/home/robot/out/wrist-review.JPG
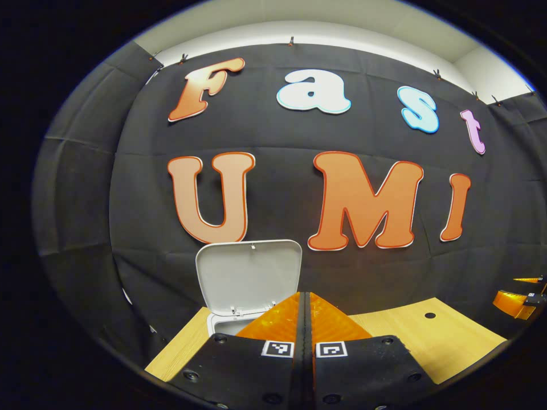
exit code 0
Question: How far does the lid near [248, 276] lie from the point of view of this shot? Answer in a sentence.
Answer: The lid near [248, 276] sits about 13.3 inches away.

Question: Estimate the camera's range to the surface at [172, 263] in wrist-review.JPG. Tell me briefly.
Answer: 23.3 inches or so.

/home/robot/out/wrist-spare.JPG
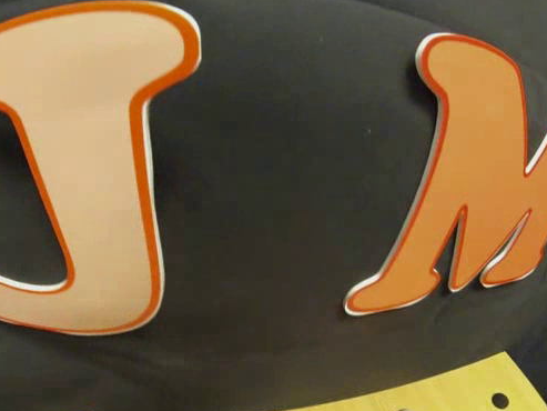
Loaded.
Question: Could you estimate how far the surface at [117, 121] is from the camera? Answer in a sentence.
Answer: I'd say 7.6 inches.

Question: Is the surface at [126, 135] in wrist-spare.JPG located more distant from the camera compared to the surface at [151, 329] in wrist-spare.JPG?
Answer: Nope.

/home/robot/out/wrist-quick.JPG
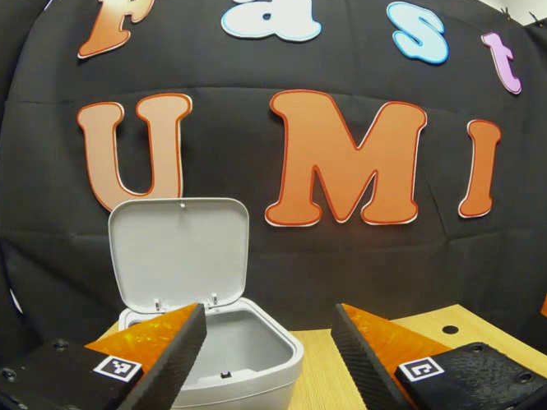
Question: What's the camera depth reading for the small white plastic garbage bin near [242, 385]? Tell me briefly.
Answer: Close to 8.8 inches.

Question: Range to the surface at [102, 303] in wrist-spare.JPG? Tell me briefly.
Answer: 10.4 inches.

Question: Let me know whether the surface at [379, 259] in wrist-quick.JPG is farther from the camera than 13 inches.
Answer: Yep.

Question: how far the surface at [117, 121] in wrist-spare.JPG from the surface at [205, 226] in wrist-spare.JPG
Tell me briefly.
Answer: ~4.3 inches

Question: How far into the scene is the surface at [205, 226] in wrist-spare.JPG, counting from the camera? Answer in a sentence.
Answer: The surface at [205, 226] in wrist-spare.JPG sits about 10.2 inches away.

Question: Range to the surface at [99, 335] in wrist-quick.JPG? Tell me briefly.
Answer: Depth: 25.3 inches.

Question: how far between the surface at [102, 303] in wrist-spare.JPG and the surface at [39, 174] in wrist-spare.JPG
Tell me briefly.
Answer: Somewhere around 5.5 inches.

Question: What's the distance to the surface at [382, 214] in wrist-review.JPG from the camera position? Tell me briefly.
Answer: Roughly 18.6 inches.

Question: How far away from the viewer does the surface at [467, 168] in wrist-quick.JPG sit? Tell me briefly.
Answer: Looks like 22.6 inches.

